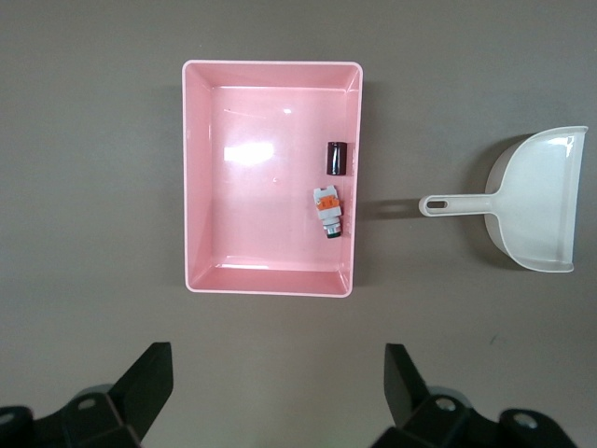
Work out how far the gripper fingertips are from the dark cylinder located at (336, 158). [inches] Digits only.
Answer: 17.5
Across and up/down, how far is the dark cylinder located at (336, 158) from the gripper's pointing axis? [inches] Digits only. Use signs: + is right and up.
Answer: [2.5, 5.3]
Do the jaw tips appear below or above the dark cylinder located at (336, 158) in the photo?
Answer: below
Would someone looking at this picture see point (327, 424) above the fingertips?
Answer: no
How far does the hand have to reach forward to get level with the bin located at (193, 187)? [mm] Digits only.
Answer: 377
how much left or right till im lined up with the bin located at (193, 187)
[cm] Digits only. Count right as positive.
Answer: -14.9
